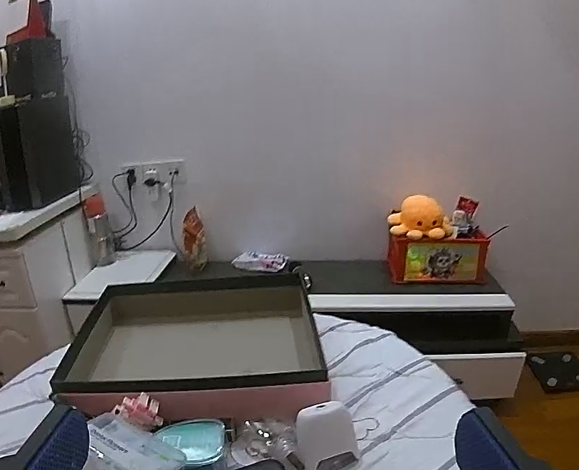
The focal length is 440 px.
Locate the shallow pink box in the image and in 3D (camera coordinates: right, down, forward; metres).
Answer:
(199, 341), at (-0.116, 0.136, 0.547)

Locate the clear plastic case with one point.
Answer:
(135, 458)

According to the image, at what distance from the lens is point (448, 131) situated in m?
1.487

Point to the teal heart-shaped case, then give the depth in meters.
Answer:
(196, 444), 0.343 meters

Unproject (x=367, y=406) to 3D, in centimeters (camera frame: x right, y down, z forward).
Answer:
(8.1, 17.4, 42.1)

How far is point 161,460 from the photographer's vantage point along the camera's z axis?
296 mm

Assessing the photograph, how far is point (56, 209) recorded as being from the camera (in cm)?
132.6

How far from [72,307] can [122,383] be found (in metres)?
1.122

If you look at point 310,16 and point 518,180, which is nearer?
point 310,16

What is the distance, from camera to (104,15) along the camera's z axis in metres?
1.405

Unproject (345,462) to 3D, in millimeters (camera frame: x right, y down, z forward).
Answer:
(52, 200, 351)

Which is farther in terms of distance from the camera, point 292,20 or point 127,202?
point 127,202

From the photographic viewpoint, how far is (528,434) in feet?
3.935

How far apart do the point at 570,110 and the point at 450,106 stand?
52.4 cm

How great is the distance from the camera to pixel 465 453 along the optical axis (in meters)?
0.096

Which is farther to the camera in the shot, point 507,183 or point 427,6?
point 507,183

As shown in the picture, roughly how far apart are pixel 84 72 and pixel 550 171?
1.825 metres

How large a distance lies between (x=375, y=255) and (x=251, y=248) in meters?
0.468

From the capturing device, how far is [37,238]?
3.992 ft

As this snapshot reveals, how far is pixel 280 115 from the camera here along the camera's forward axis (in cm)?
150.6
